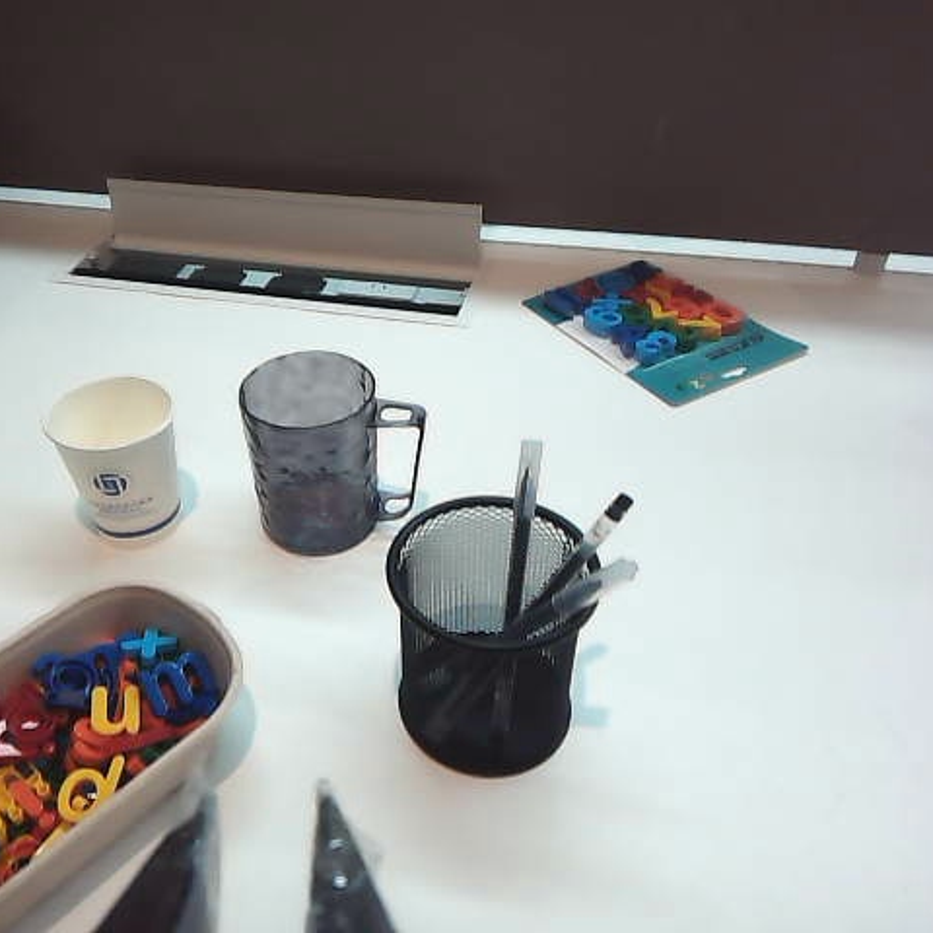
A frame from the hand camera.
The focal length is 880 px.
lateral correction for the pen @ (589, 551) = right
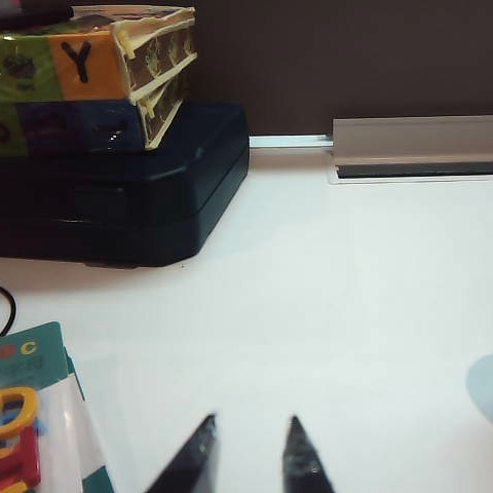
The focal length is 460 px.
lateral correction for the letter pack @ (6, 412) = left
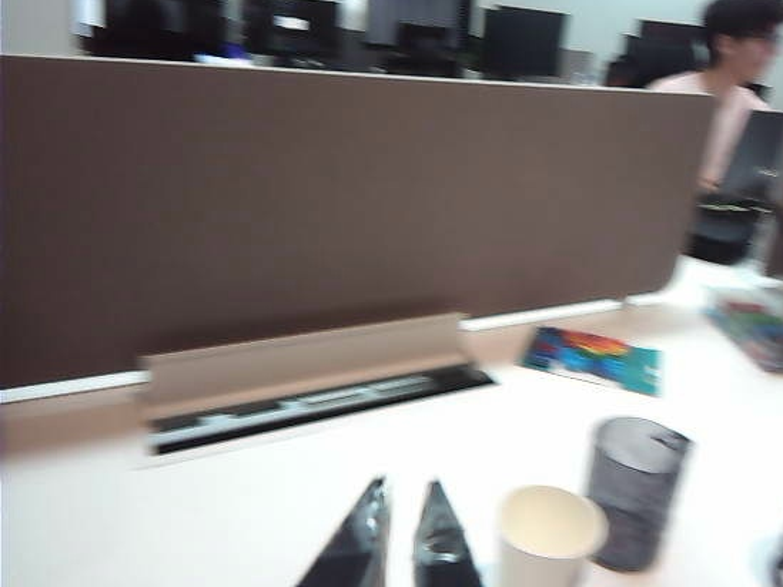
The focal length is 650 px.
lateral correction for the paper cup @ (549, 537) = right
